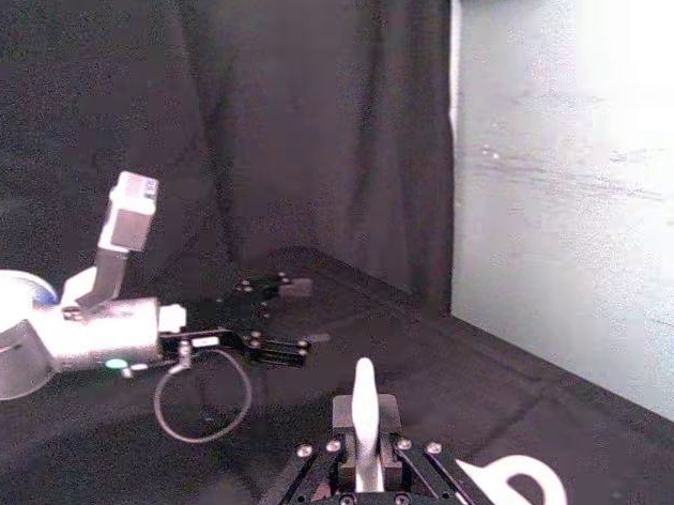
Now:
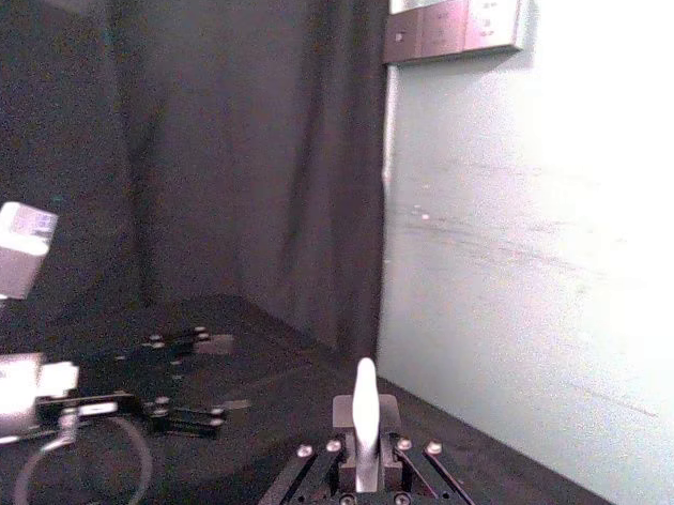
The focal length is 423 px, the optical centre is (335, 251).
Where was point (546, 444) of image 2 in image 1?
[627, 379]
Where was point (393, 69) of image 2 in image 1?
[455, 1]
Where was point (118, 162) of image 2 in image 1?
[196, 127]
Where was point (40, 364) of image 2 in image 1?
[158, 305]
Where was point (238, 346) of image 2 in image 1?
[315, 289]
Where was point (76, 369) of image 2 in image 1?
[184, 310]
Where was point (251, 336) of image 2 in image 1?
[328, 281]
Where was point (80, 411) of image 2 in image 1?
[193, 343]
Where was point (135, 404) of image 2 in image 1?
[234, 339]
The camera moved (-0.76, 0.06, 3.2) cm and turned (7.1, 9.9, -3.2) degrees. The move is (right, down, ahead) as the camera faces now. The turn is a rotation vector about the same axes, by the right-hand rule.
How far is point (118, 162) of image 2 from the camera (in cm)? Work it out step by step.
Match in image 1: (196, 127)
Lens distortion: small
Without the rotation = (196, 127) rotated by (-7.1, -9.9, 3.2) degrees = (121, 165)
Disparity in x = 121 − 118 = 3 px, too small to triangulate
Estimated depth ≈ 71.7 cm
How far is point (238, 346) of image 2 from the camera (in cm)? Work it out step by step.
Match in image 1: (315, 289)
Lens distortion: small
Without the rotation = (315, 289) rotated by (-7.1, -9.9, 3.2) degrees = (235, 341)
Disparity in y = 341 − 346 = -5 px, too small to triangulate
Estimated depth ≈ 66.9 cm
